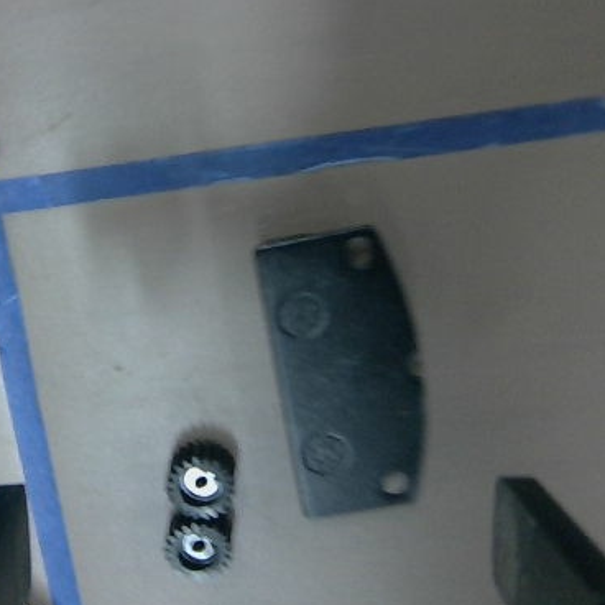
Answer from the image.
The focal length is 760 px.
Grasp planning: width of the small black toothed bearing gear seen at column 201, row 479? Roughly is fine. 2 cm
What's the z-distance of the small black toothed bearing gear seen at column 201, row 479 from the camera? Roughly is fine. 24 cm
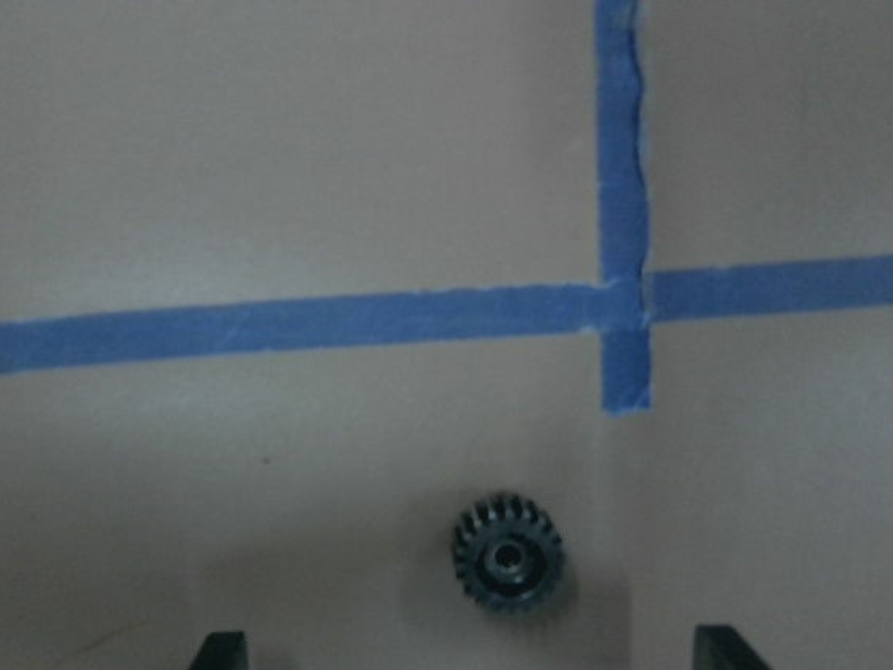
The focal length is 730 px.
What's the z-distance of the small black toothed bearing gear from the camera? Roughly is fine. 14 cm
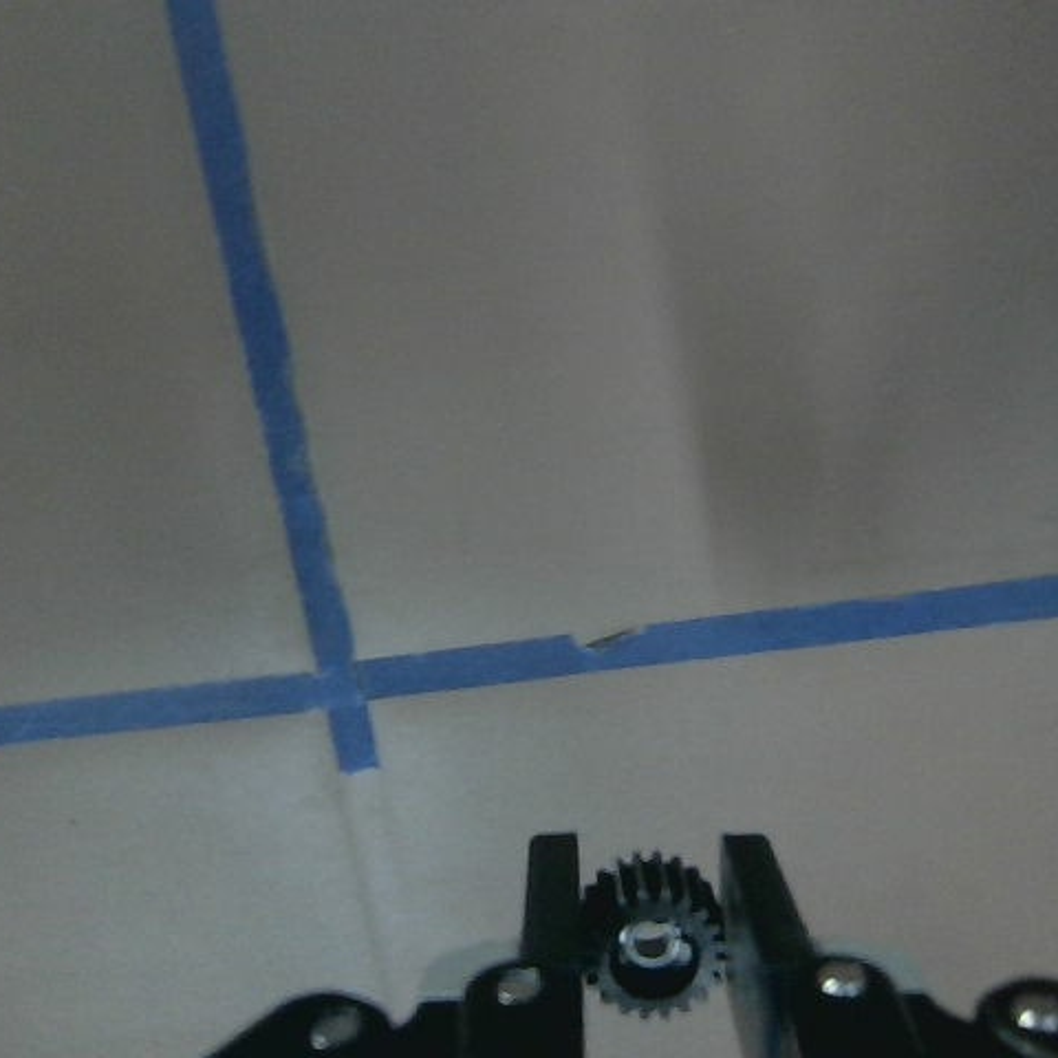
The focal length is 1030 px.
What's the z-distance of the small black toothed bearing gear from the camera? Roughly is fine. 13 cm
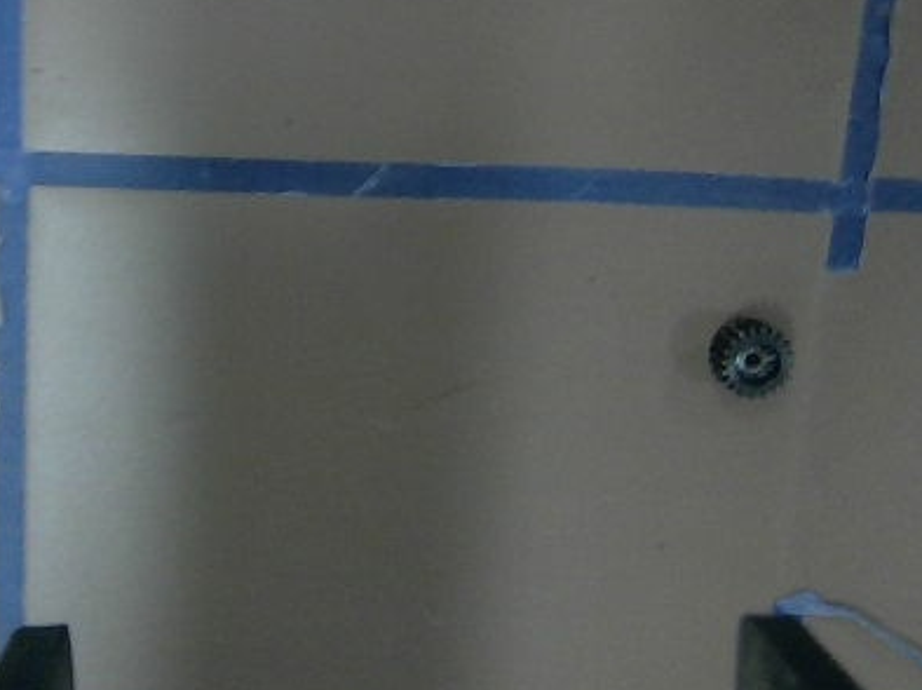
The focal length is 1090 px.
What's the z-distance of the small black toothed bearing gear from the camera? Roughly is fine. 32 cm
